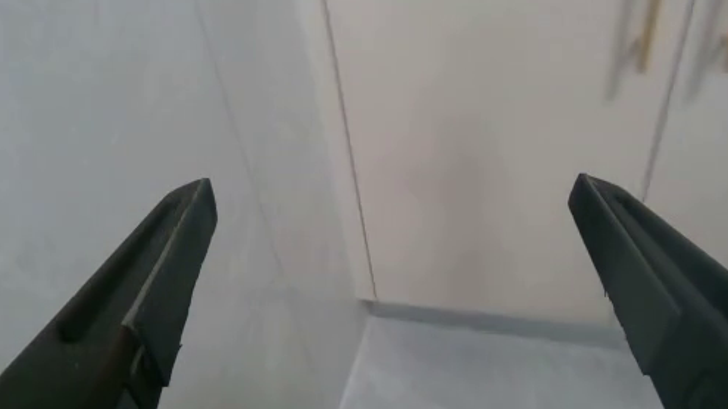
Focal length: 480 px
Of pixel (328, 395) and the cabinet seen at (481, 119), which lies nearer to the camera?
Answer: cabinet seen at (481, 119)
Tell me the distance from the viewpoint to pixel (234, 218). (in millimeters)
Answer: 486
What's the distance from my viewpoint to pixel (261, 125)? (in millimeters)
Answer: 524
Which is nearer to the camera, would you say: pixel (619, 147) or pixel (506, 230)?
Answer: pixel (619, 147)
